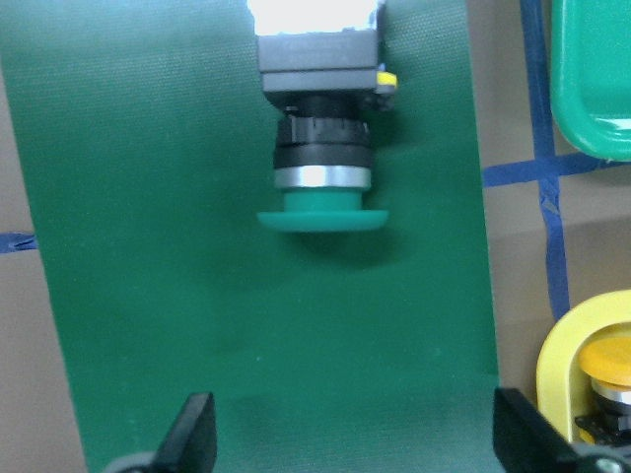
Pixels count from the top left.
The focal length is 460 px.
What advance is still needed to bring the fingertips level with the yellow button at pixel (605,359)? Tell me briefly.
47 mm along the approach axis.
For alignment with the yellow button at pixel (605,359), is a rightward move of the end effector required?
Yes
